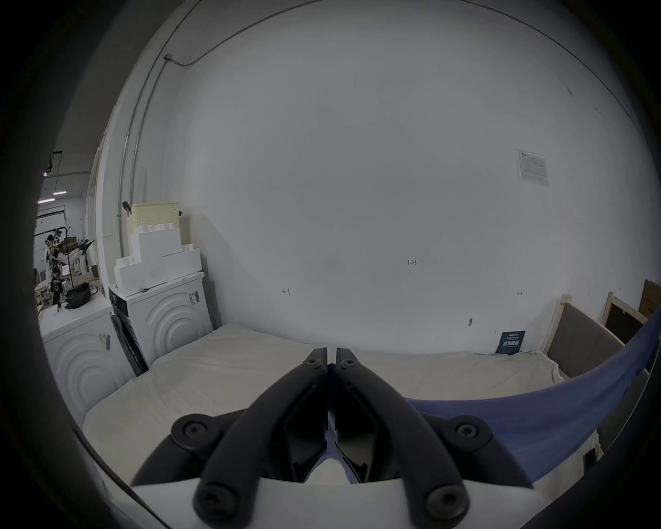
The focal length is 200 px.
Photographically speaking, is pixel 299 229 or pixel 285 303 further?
pixel 285 303

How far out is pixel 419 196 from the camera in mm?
750

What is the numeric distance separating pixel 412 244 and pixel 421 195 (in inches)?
8.57

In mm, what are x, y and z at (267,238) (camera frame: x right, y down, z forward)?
(-349, -147, 1029)

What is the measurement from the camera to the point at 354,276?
2.995ft

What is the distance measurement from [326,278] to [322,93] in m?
0.985

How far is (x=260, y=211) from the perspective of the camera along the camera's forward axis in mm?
1013

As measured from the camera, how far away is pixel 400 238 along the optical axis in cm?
81.3

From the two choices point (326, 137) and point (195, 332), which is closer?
point (326, 137)

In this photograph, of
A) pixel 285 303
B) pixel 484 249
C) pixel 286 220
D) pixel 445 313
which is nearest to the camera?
pixel 484 249

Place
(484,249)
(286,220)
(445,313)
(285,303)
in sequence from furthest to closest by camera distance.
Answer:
(285,303) → (286,220) → (445,313) → (484,249)

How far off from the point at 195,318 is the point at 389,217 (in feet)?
4.182

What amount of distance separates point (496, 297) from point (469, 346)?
29.0cm

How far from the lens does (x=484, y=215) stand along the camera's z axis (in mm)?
665

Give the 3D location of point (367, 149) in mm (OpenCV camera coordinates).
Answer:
(162, -520, 774)

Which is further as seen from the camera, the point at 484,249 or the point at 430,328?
the point at 430,328

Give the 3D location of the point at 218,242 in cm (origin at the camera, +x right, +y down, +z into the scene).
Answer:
(-75.9, -15.5, 116.9)

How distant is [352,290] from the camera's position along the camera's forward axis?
92.9 centimetres

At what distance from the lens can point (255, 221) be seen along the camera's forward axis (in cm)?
103.7

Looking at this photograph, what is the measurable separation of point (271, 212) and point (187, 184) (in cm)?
93.4

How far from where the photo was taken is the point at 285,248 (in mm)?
1005

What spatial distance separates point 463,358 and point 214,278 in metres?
1.622

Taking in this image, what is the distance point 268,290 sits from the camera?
1.097m
